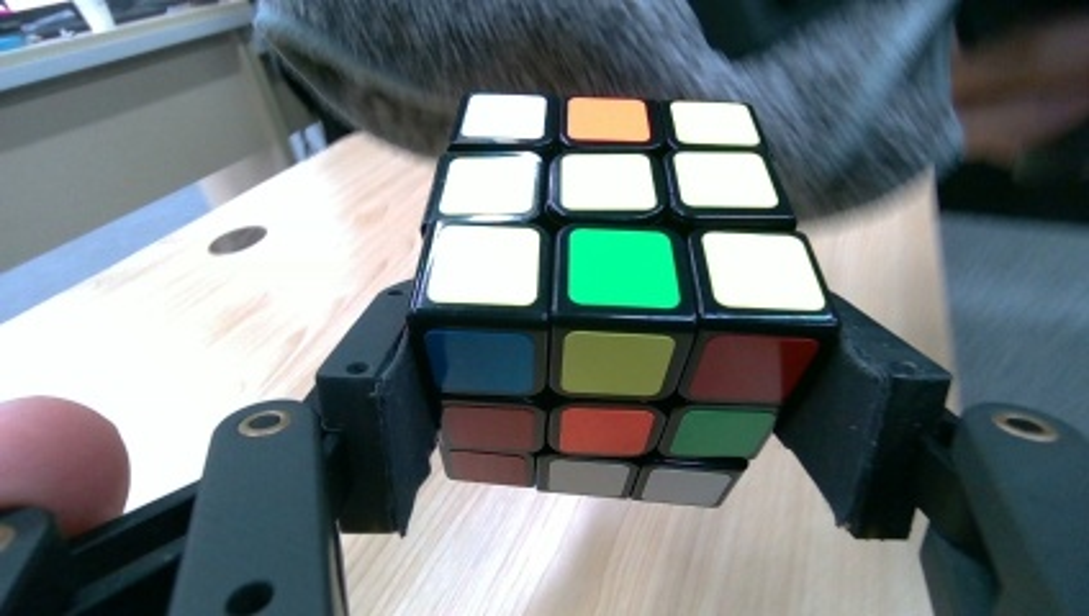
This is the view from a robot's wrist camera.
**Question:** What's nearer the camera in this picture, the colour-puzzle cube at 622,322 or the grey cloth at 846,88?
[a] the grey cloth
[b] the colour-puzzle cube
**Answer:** b

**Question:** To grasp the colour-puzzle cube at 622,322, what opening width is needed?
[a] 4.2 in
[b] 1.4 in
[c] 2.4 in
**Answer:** c

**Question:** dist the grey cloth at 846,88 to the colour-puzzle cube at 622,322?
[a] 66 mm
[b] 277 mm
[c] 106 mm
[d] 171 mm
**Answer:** c

